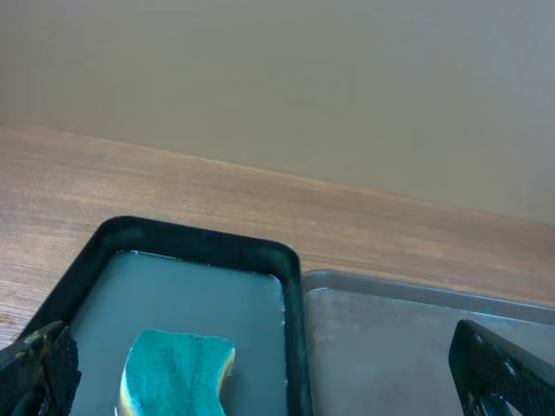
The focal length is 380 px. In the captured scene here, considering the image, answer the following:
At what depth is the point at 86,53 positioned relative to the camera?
21.04 inches

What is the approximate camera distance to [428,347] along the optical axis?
0.346 metres

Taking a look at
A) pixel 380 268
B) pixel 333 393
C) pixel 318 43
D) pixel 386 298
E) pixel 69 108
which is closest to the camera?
pixel 333 393

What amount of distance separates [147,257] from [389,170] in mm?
422

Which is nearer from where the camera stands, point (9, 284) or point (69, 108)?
point (9, 284)

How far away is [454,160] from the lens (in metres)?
0.615

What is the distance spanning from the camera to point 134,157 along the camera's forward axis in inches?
21.99

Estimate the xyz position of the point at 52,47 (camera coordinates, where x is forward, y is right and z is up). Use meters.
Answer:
(0.530, -0.327, 0.233)

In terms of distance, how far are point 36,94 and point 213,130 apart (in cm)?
27.8

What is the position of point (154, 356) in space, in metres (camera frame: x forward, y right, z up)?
(0.239, -0.080, -0.096)

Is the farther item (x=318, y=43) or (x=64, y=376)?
(x=318, y=43)

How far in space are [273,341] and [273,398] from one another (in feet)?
0.165

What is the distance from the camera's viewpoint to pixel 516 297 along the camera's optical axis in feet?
1.483

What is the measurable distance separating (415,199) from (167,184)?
0.408 meters

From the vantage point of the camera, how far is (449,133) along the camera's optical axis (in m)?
0.592

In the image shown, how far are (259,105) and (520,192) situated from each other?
464 mm

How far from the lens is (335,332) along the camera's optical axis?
1.103 feet

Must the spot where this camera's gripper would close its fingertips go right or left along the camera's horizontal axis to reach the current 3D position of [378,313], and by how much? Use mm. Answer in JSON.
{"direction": "right", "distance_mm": 103}

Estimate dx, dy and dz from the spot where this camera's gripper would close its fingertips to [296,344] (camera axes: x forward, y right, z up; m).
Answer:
(0.202, 0.019, -0.075)

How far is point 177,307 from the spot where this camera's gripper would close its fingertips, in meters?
0.244

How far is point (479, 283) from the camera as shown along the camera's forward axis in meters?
0.460

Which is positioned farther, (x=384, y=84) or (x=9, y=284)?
(x=384, y=84)

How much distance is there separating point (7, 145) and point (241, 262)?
397 mm

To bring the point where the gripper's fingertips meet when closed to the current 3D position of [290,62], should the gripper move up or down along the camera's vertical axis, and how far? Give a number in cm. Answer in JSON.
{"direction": "up", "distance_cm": 24.2}

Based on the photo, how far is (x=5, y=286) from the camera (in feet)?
0.987

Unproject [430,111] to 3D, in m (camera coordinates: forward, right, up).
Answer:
(0.574, 0.232, 0.146)

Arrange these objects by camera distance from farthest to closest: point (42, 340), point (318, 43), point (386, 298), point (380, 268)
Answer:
point (318, 43)
point (380, 268)
point (386, 298)
point (42, 340)
